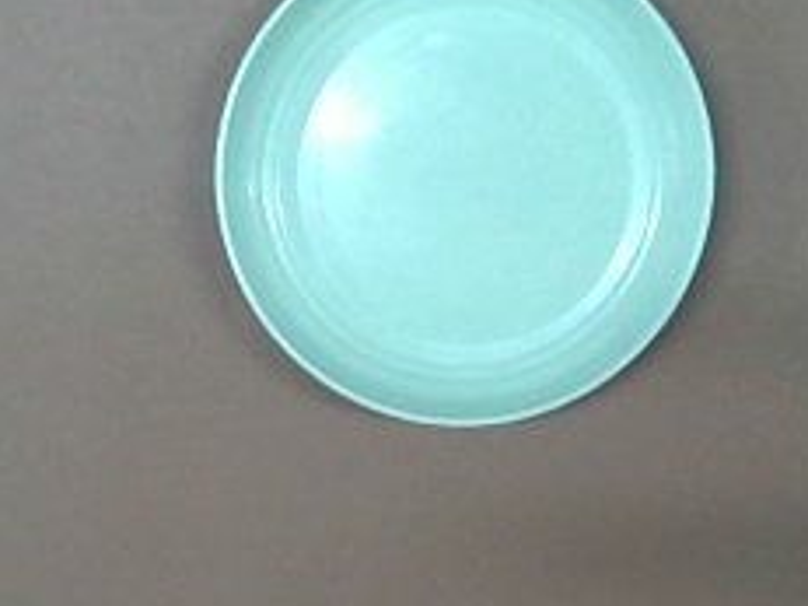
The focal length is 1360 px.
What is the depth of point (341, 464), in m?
0.593
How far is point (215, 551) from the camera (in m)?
0.603
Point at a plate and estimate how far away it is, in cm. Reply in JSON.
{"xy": [463, 138], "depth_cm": 56.0}
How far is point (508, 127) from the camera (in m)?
0.559
